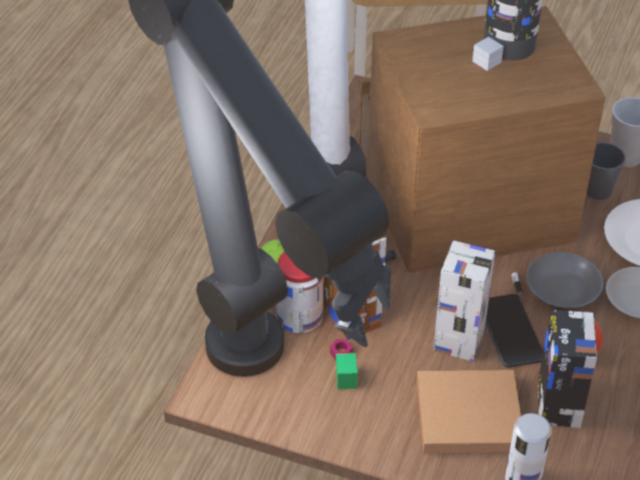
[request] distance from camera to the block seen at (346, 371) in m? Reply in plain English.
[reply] Roughly 2.14m.
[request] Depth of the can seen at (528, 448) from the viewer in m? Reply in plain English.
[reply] I'd estimate 1.95m.
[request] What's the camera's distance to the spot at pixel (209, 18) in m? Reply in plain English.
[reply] I'd say 1.78m.
